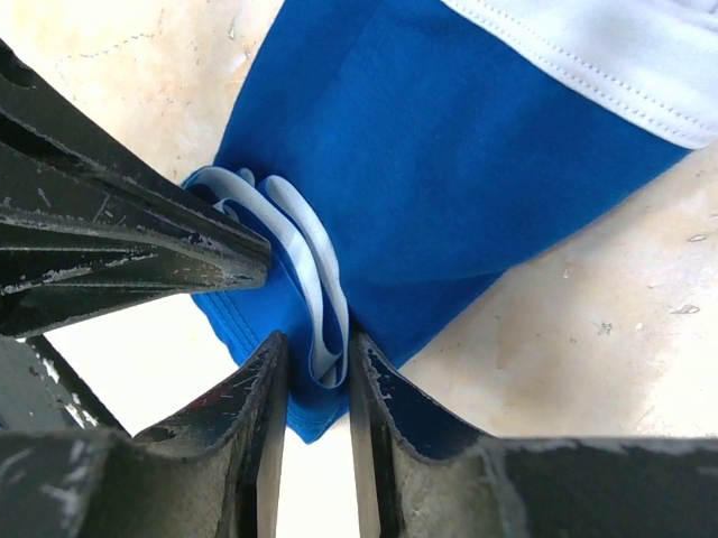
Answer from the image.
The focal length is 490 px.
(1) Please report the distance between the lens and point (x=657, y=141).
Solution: around 10.6 cm
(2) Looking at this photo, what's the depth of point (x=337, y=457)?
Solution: around 16.8 cm
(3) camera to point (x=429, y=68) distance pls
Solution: around 12.4 cm
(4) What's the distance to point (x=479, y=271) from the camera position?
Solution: around 13.0 cm
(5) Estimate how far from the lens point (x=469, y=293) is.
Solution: around 13.8 cm
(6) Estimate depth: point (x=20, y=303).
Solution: around 13.0 cm
